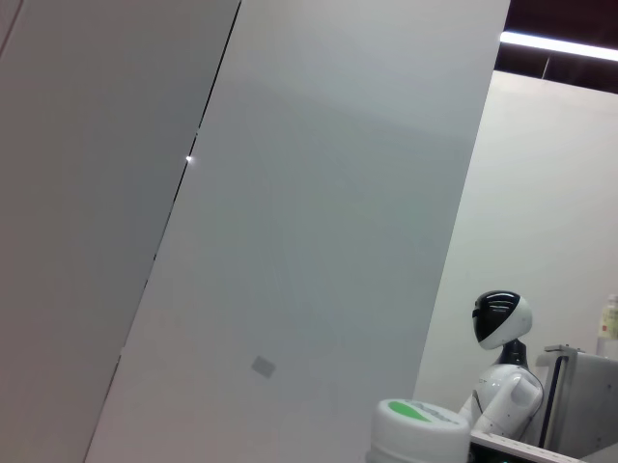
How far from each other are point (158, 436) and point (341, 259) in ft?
1.13

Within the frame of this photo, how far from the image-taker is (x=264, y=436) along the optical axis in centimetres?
78.7

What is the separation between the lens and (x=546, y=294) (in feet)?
9.20

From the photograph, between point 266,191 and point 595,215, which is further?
point 595,215

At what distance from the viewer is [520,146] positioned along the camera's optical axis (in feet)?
9.80

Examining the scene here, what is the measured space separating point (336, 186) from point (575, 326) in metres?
2.32

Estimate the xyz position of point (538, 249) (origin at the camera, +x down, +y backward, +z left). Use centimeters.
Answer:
(7.5, -285.9, -113.7)

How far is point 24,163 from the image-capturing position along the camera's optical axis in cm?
53.5

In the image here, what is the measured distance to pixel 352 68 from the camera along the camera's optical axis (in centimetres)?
88.4

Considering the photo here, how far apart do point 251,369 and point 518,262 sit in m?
2.32

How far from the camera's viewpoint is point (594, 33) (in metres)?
3.67

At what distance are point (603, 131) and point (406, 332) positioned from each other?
2646 millimetres

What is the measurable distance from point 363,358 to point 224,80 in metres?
0.46

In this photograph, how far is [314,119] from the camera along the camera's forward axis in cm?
87.2

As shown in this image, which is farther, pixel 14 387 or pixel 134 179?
pixel 134 179

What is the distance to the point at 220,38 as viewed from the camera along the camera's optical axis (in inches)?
34.58

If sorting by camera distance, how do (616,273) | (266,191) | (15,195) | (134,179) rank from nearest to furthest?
(15,195) → (134,179) → (266,191) → (616,273)

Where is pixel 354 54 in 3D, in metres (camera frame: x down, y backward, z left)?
(-0.271, -0.889, -0.079)

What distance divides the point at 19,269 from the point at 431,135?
0.57m

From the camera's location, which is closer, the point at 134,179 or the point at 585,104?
the point at 134,179

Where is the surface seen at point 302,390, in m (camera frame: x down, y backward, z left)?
(0.212, -0.796, 0.000)

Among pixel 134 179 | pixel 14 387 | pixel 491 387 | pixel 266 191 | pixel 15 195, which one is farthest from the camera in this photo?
pixel 491 387

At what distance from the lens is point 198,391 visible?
806 millimetres
